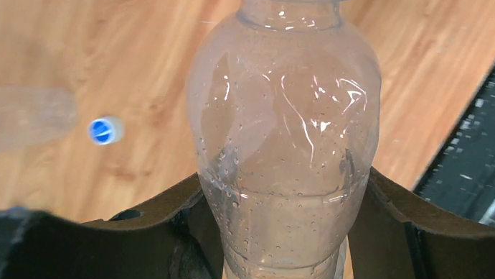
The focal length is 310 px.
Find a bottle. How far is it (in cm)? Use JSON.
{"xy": [29, 113], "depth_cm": 30.0}
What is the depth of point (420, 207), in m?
0.082
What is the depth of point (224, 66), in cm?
8.1
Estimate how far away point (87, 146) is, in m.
0.360
